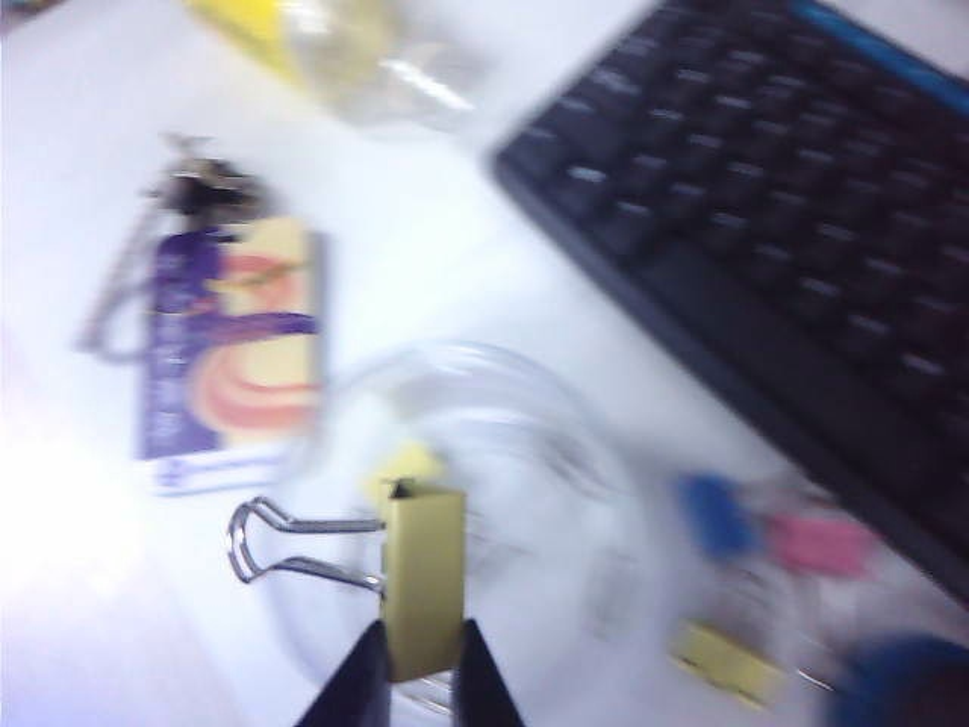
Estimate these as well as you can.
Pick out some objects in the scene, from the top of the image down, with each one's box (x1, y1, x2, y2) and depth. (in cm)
- black keyboard: [497, 0, 969, 601], 24.8 cm
- clear plastic bag: [186, 0, 475, 129], 28.4 cm
- purple and yellow card: [141, 218, 319, 494], 26.6 cm
- clear glass bowl: [259, 344, 656, 724], 23.0 cm
- pink binder clip: [768, 513, 878, 579], 21.3 cm
- dark blue round object: [828, 635, 969, 727], 18.2 cm

